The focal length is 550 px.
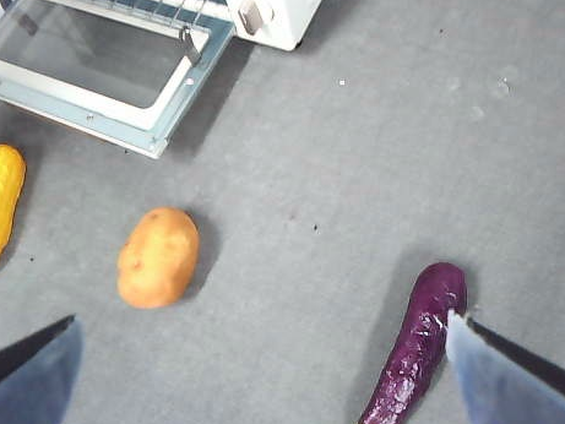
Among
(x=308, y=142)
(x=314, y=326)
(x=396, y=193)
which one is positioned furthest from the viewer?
(x=308, y=142)

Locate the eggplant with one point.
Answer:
[411,359]

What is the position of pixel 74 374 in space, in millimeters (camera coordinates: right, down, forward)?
(-37, 29, 97)

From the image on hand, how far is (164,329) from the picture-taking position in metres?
0.490

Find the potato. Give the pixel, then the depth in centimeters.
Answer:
[158, 257], 45.8 centimeters

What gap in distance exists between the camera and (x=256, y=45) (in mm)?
587

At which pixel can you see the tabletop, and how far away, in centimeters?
(385,140), 52.2 centimeters

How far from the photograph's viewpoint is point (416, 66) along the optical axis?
545mm

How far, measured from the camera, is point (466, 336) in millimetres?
109

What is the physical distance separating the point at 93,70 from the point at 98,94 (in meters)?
0.073

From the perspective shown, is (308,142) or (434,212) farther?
(308,142)

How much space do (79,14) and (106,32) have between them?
0.159ft

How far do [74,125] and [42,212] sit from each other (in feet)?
0.316

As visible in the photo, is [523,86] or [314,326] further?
[523,86]

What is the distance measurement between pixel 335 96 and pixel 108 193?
0.246 metres

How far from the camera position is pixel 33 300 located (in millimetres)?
521

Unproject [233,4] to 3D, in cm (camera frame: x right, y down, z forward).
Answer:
(-4.5, -19.0, 51.1)

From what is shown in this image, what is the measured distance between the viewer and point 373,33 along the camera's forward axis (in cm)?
56.8

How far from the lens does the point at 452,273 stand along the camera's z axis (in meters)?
0.440

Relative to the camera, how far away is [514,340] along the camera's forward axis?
44.1 centimetres
